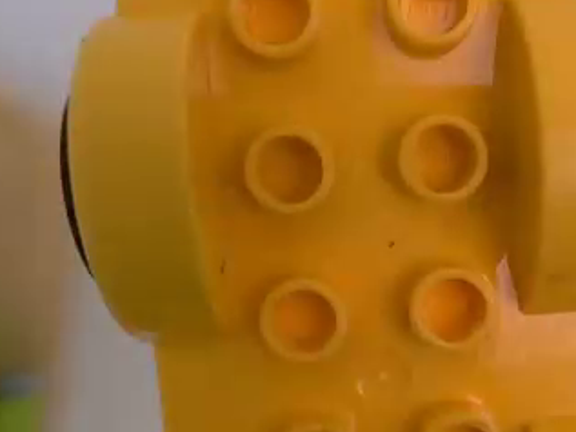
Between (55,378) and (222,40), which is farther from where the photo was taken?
(55,378)

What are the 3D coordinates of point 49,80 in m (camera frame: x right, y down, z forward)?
(-0.082, -0.047, 0.268)

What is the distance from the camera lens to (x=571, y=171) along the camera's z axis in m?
0.06

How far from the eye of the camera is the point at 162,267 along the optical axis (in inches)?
2.75

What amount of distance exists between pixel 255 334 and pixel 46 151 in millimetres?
201

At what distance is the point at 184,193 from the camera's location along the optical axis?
0.07 m

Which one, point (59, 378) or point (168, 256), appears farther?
point (59, 378)

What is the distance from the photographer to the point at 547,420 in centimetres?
7.3

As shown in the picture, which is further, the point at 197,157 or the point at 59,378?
the point at 59,378

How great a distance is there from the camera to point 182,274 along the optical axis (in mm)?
70

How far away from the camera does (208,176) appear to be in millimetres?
74

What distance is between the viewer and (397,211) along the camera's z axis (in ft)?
0.24

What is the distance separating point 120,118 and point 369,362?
0.03 meters

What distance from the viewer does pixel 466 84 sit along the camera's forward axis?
0.239 feet

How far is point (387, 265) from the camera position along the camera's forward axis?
0.07 meters

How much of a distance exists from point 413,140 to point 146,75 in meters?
0.03

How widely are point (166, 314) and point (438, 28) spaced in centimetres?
4.0

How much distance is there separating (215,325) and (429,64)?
0.04 m

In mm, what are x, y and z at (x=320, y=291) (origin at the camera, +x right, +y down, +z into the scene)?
(3, 8, 73)

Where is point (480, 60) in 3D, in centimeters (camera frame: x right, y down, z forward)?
(2.0, -1.6, 7.3)
